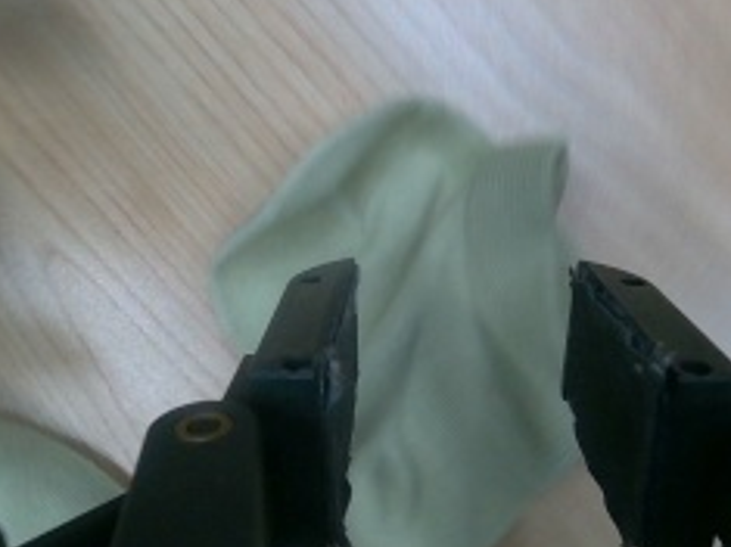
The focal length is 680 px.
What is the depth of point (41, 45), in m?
0.16
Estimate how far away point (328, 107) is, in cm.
16.0
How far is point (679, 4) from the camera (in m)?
0.16
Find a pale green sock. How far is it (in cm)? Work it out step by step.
Location: (415, 200)
Edge pixels: (340, 132), (527, 497)
Size in pixels = √((527 - 340)² + (497 - 132)²) = 410 px
Real size ≈ 9.3 cm
Distance = focal length × real size / size in pixels = 680 × 9.3 / 410 = 15.4 cm
